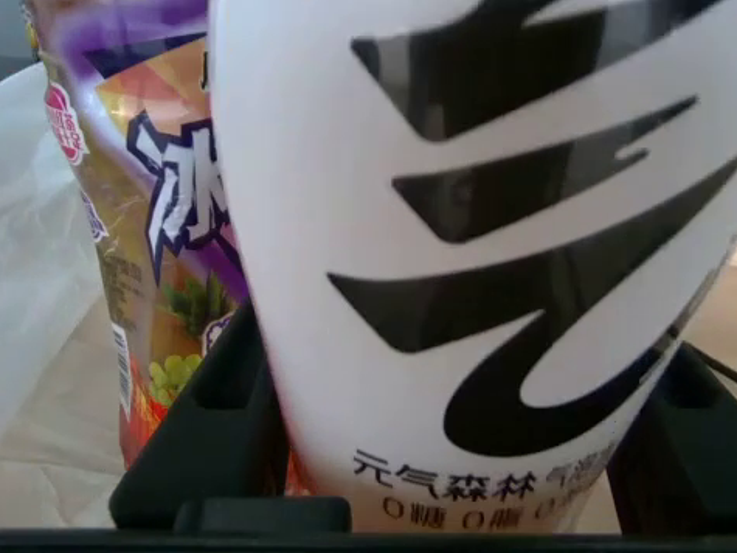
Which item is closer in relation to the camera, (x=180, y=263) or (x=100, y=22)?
(x=100, y=22)

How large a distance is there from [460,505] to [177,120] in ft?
0.306

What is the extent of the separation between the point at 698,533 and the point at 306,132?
70mm

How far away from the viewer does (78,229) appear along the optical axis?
0.693ft

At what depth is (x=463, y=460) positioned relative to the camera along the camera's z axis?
0.068m

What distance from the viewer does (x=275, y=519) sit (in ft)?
0.206

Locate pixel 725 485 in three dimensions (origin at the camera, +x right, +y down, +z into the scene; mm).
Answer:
(48, 28, 65)

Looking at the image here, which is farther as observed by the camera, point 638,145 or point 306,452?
point 306,452

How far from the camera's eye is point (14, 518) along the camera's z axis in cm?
17.0

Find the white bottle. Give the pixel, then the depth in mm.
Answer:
(528, 232), 50 mm

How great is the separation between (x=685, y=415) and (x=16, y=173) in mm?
214

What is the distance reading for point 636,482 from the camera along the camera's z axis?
81 mm

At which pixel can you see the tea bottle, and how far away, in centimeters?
[141,232], 12.7 centimeters

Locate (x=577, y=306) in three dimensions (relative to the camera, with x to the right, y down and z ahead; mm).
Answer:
(23, 3, 55)

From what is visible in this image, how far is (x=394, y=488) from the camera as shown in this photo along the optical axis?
0.241 ft

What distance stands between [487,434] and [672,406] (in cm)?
3.6

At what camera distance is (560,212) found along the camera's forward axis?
0.049 m

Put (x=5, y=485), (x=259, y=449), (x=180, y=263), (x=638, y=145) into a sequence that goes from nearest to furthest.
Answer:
(x=638, y=145)
(x=259, y=449)
(x=180, y=263)
(x=5, y=485)

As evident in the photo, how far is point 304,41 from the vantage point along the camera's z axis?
0.148 feet
